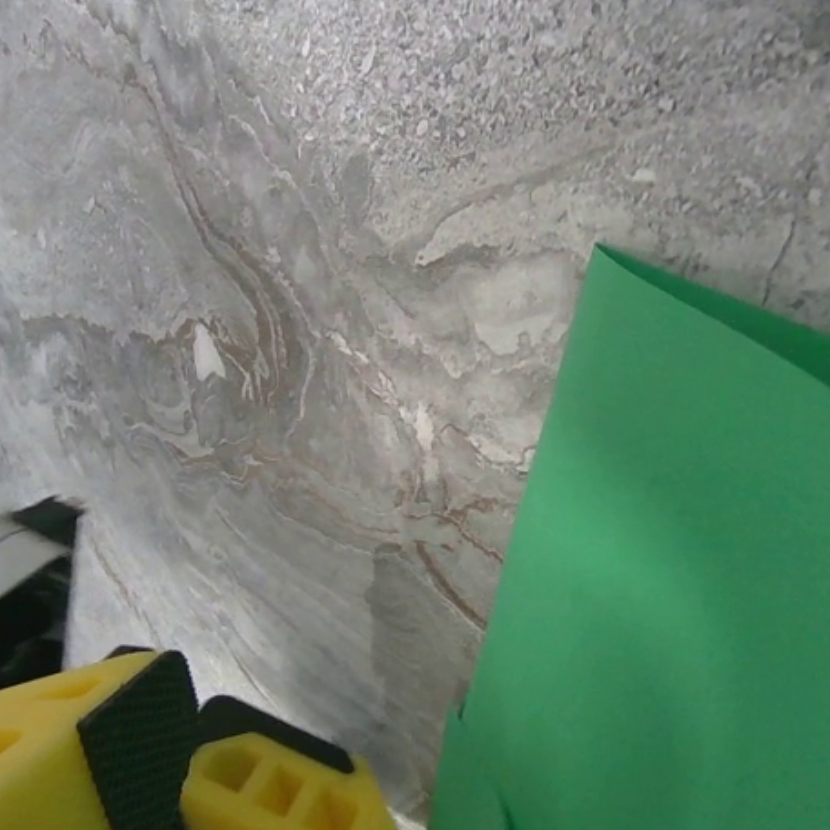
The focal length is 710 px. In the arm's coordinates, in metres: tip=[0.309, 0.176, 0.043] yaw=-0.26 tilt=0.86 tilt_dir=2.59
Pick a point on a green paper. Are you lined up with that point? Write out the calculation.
Green paper: at (770, 634)
Where the gripper would land if lowered straight down: (599, 615)
Offset right in the image ≈ 0.028 m
Offset up in the image ≈ 0.009 m (measured parallel to the ground, though from here the point appears below the landing spot)
Image right, in the arm's axes = (cos(yaw), sin(yaw)) = (cos(-0.26), sin(-0.26)) = (0.966, -0.257)
Image up, in the arm's axes = (-sin(yaw), cos(yaw)) = (0.257, 0.966)
Move = offset right · image right + offset up · image up = 0.028 · (0.966, -0.257) + 0.009 · (0.257, 0.966) = (0.029, 0.001) m
Target = tip + move = (0.309, 0.176) + (0.029, 0.001) = (0.338, 0.177) m
Distance to move = √(0.029² + 0.001²) = 0.029 m
Lined up (within 0.02 m)? 0.029 ≥ 0.02, so no
